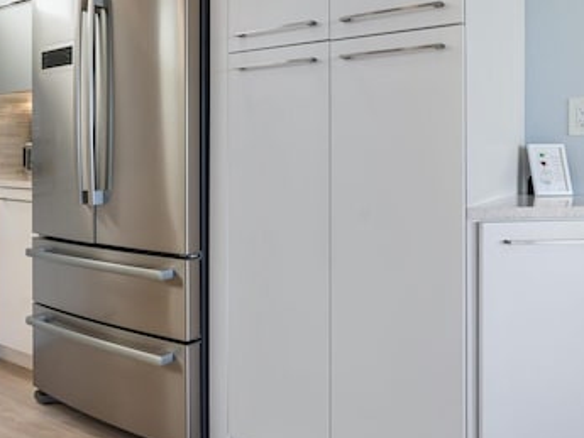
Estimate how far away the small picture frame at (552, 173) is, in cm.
198.7
